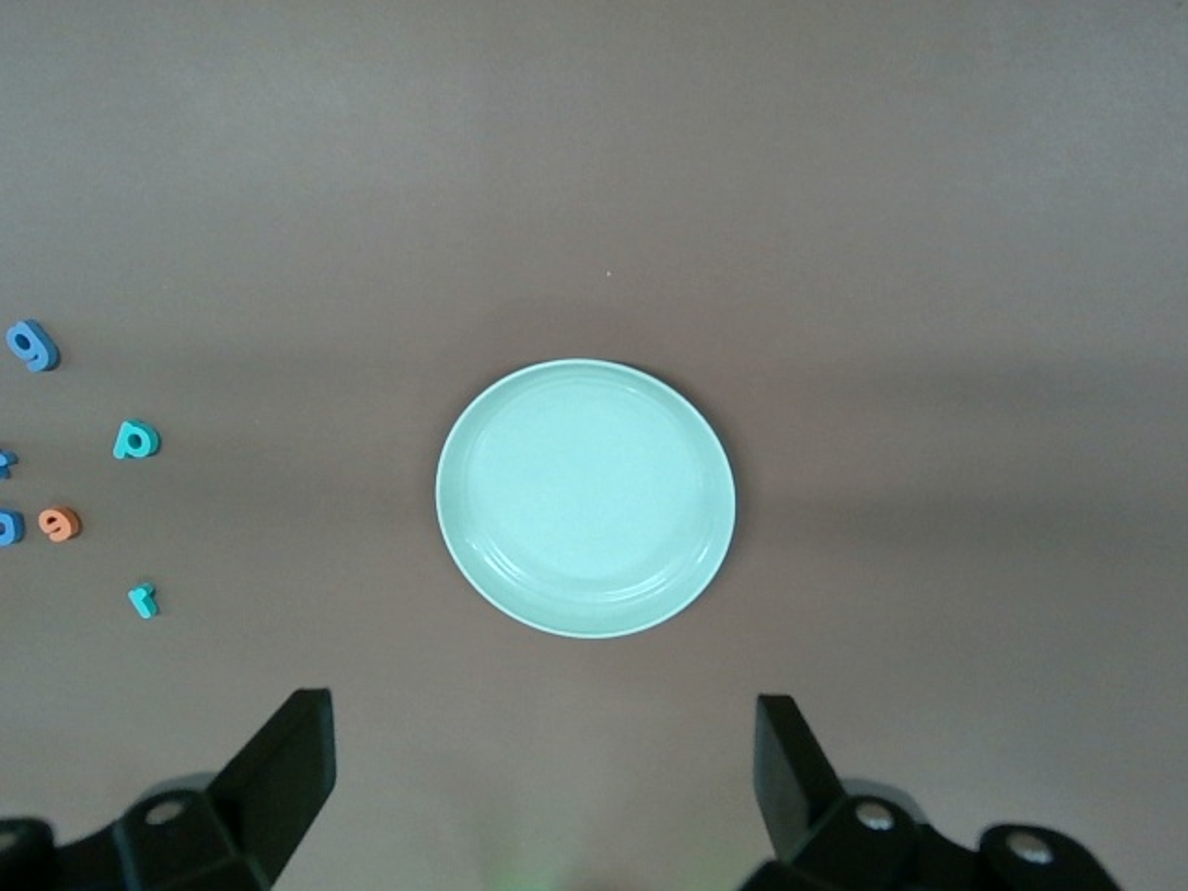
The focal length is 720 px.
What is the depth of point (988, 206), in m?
0.413
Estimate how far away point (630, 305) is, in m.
0.453
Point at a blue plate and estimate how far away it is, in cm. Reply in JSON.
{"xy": [587, 483], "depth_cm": 49.0}
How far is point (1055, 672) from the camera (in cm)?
50.1
